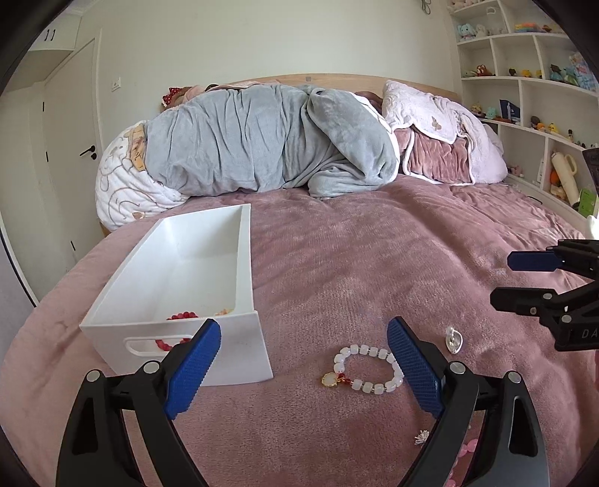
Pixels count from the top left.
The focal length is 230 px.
In this image, which is closer: the white bin at (240, 262) or the grey blanket roll at (262, 142)?
Answer: the white bin
In this image, which is closer: the gold charm at (330, 380) or the point at (139, 107)?
Answer: the gold charm at (330, 380)
In this image, which is closer: the silver ornament at (454, 339) or the small silver charm at (422, 436)?
Answer: the small silver charm
